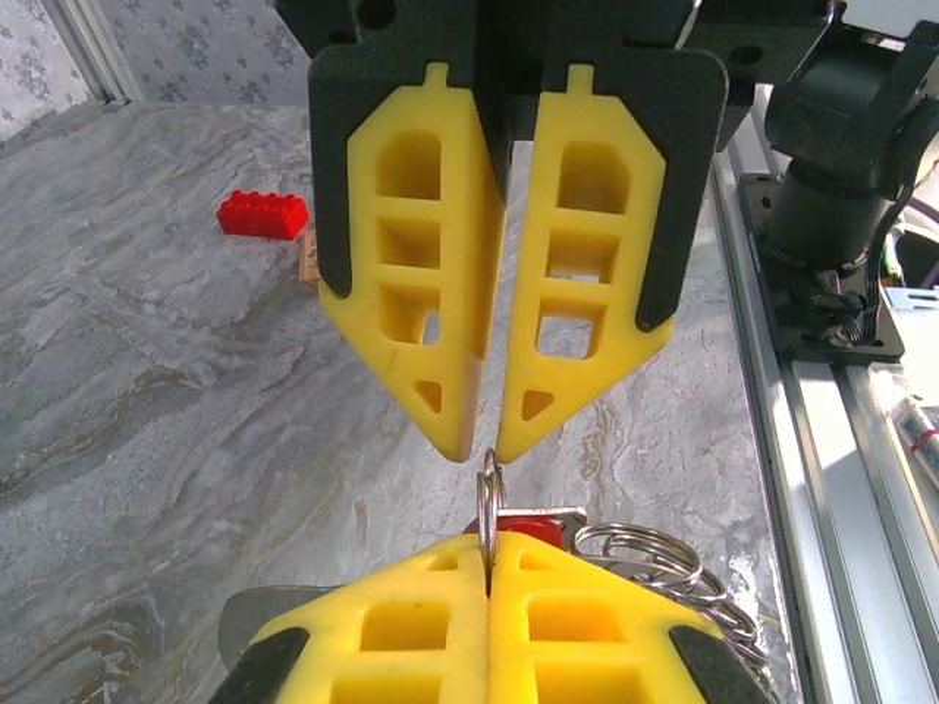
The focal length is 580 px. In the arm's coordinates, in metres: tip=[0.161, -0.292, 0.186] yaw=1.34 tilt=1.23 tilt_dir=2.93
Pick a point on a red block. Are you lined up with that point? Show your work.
Red block: pixel (272, 216)
Spot straight below the gripper: below the picture
Error right in the picture ≈ -0.176 m
Error up in the picture ≈ 0.349 m
Picture right, in the arm's axes = (cos(yaw), sin(yaw)) = (cos(1.34), sin(1.34)) = (0.229, 0.973)
Picture up, in the arm's axes = (-sin(yaw), cos(yaw)) = (-0.973, 0.229)
Move = error right × picture right + error up × picture up = -0.176 × (0.229, 0.973) + 0.349 × (-0.973, 0.229) = (-0.380, -0.091) m
Target = tip + move = (0.161, -0.292) + (-0.380, -0.091) = (-0.219, -0.383) m
Distance to move = √((-0.380)² + (-0.091)²) = 0.391 m
Lined up (within 0.02 m)? 0.391 ≥ 0.02, so no
